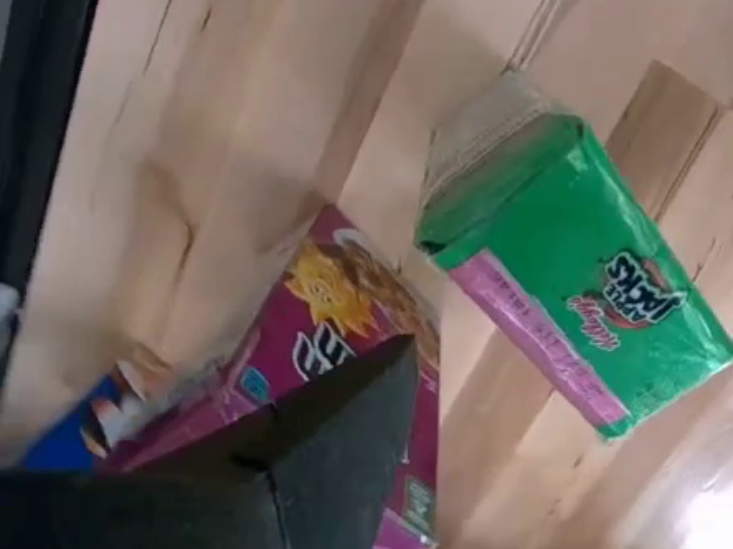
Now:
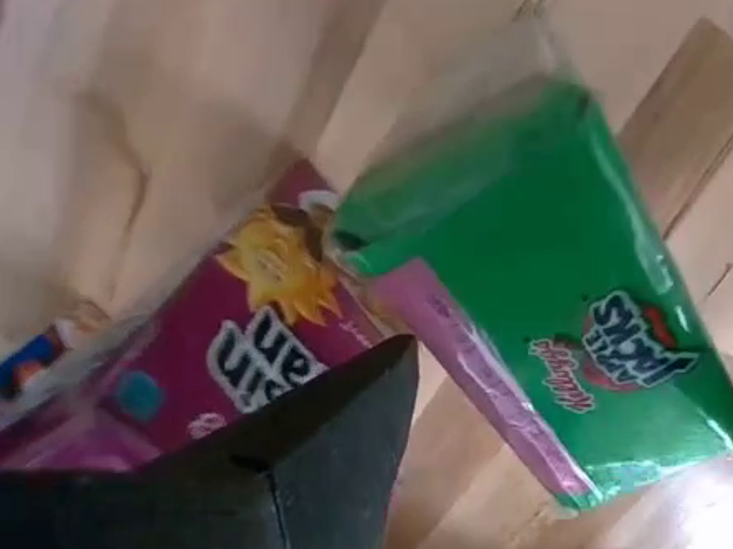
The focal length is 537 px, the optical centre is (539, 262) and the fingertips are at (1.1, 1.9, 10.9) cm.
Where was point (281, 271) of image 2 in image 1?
[330, 294]
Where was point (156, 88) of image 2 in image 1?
[204, 151]
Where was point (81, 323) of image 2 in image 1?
[137, 364]
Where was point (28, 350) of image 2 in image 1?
[101, 387]
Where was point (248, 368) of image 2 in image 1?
[320, 368]
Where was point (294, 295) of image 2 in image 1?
[343, 313]
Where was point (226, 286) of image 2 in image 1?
[296, 304]
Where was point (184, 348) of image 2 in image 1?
[276, 351]
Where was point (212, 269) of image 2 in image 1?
[283, 292]
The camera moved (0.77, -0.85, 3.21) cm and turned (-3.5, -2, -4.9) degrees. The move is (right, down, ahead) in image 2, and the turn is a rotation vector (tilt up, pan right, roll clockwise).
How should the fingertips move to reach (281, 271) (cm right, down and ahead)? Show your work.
In image 1: (330, 294)
Lens distortion: small
With the camera's turn undone = (330, 294) rotated by (3.5, 2, 4.9) degrees = (351, 244)
Disparity in x = 351 - 281 = 70 px
Pixels from centre = 351 - 539 = -188 px
Depth = (focal length * move right - pixels from centre * move ahead) / disparity = (537 * 0.77 - (-188) * 3.21) / 70 = (413.49 - (-603.48)) / 70 = 1016.97 / 70 = 14.5 cm
Right of the camera = (x - centre x) * depth / focal length = (281 - 539) * 14.5 / 537 = -7.0 cm
Down from the camera = (y - centre y) * depth / focal length = (271 - 262) * 14.5 / 537 = 0.2 cm
Offset = (right, down, depth) - fingertips = (-7.0, 0.2, 14.5) - (1.1, 1.9, 10.9) = (-8.1, -1.7, 3.6) cm
If I closed now, would that point be between the fingertips? no
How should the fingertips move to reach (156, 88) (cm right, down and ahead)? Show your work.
In image 1: (204, 151)
Lens distortion: small
With the camera's turn undone = (204, 151) rotated by (3.5, 2, 4.9) degrees = (236, 92)
Disparity in x = 236 - 156 = 80 px
Pixels from centre = 236 - 539 = -303 px
Depth = (focal length * move right - pixels from centre * move ahead) / disparity = (537 * 0.77 - (-303) * 3.21) / 80 = (413.49 - (-972.63)) / 80 = 1386.12 / 80 = 17.3 cm
Right of the camera: about -12.5 cm
Down from the camera: about -5.7 cm
Offset = (right, down, depth) - fingertips = (-12.5, -5.7, 17.3) - (1.1, 1.9, 10.9) = (-13.6, -7.6, 6.4) cm
If I closed now, would that point be between the fingertips? no
